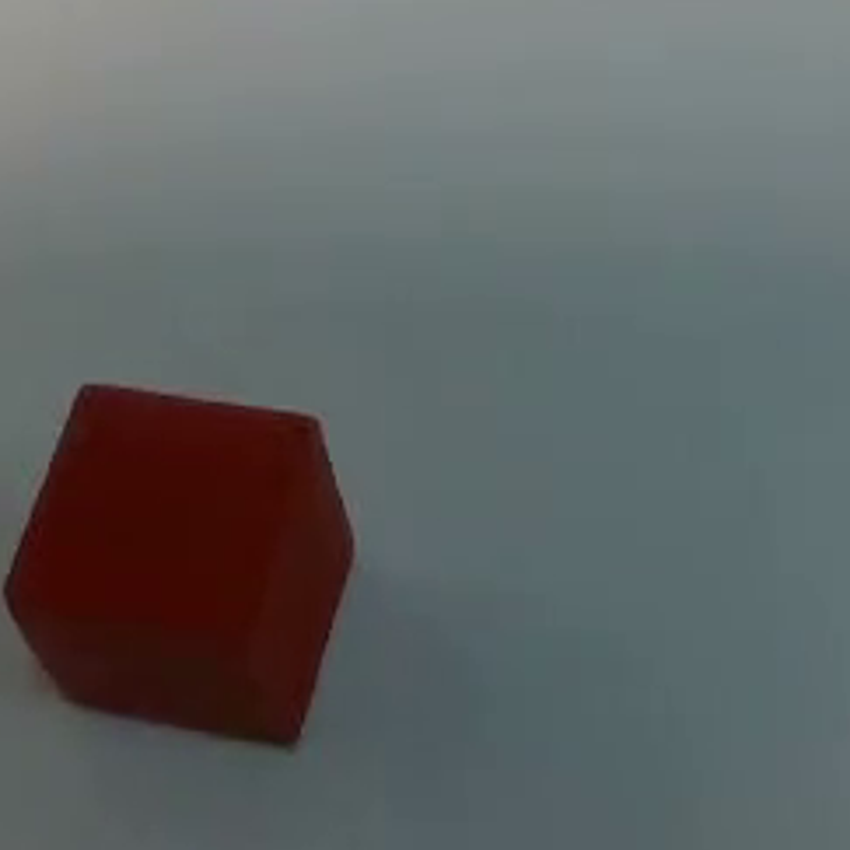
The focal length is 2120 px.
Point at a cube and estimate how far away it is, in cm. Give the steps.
Position in the image: (180, 564)
Endpoints: (147, 722), (214, 404)
Size in pixels = √((214 − 147)² + (722 − 404)²) = 325 px
Real size ≈ 6.6 cm
Depth = focal length × real size / size in pixels = 2120 × 6.6 / 325 = 43.1 cm
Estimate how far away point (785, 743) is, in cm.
40.7
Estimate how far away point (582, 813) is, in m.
0.407
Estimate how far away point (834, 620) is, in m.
0.418
